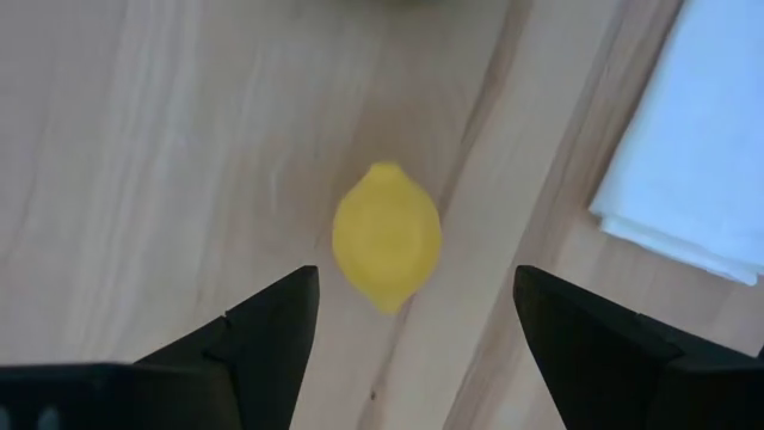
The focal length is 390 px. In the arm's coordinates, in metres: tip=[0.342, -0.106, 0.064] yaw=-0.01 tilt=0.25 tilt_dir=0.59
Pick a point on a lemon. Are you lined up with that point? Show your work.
Lemon: pixel (386, 237)
Going straight down, the gripper lands at: (396, 255)
Offset right in the picture ≈ -0.004 m
Offset up in the picture ≈ 0.006 m
Picture right, in the arm's axes = (cos(yaw), sin(yaw)) = (cos(-0.01), sin(-0.01)) = (1.000, -0.010)
Picture up, in the arm's axes = (-sin(yaw), cos(yaw)) = (0.010, 1.000)
Move = offset right × picture right + offset up × picture up = -0.004 × (1.000, -0.010) + 0.006 × (0.010, 1.000) = (-0.004, 0.006) m
Target = tip + move = (0.342, -0.106) + (-0.004, 0.006) = (0.338, -0.100) m
Length of the move = √((-0.004)² + 0.006²) = 0.007 m
Lined up (within 0.02 m)? 0.007 < 0.02, so yes
